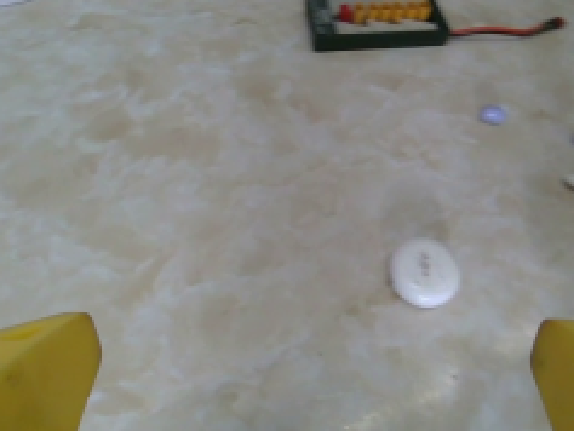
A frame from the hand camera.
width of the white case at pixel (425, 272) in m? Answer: around 0.048 m
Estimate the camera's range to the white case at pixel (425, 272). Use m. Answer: around 0.294 m
